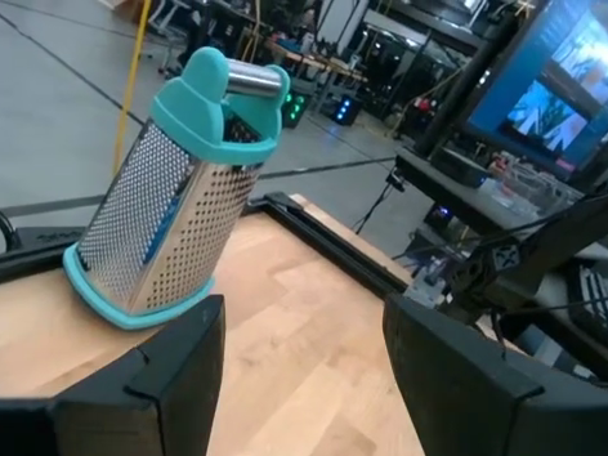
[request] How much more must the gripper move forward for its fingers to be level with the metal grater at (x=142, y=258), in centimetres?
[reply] About 23.2 centimetres.
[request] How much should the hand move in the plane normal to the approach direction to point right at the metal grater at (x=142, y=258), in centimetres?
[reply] Left 11.6 centimetres / down 8.4 centimetres.
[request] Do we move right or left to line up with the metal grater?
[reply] Left.
